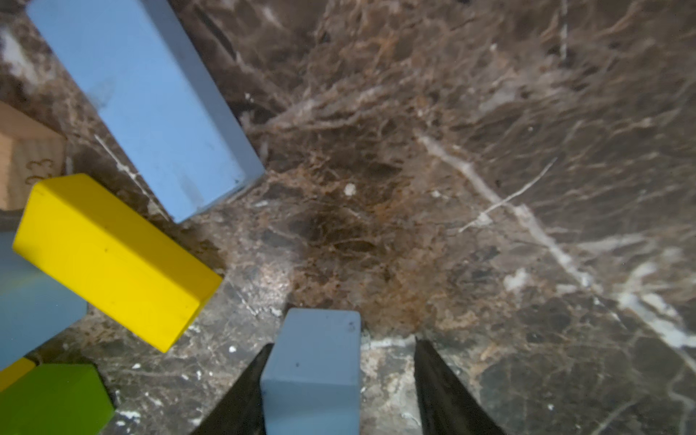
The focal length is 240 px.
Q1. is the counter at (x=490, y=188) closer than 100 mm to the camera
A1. yes

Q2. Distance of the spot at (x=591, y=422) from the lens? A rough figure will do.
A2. 107 mm

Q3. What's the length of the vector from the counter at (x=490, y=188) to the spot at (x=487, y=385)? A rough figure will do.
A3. 81 mm

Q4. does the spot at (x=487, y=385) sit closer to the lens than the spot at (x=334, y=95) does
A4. no

